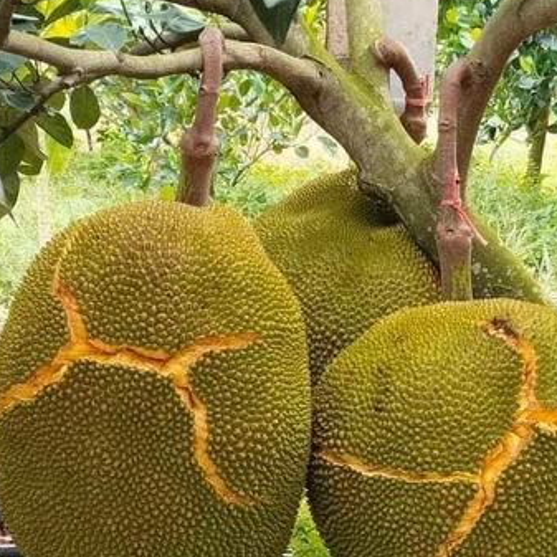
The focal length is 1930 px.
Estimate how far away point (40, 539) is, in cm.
191.3
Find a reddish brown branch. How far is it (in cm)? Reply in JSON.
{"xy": [529, 20], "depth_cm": 198.7}
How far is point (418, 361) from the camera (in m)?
1.93
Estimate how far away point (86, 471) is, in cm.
184.3
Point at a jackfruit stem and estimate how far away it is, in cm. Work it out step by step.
Position in the image: (452, 194)
Endpoints: (450, 66), (457, 298)
Size in the image = sqrt((457 - 450)^2 + (298 - 66)^2) = 232 px
Real size ≈ 24.4 cm
Depth = focal length * real size / size in the image = 1930 * 24.4 / 232 = 203.0 cm
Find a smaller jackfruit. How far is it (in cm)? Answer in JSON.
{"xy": [152, 415], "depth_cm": 182.5}
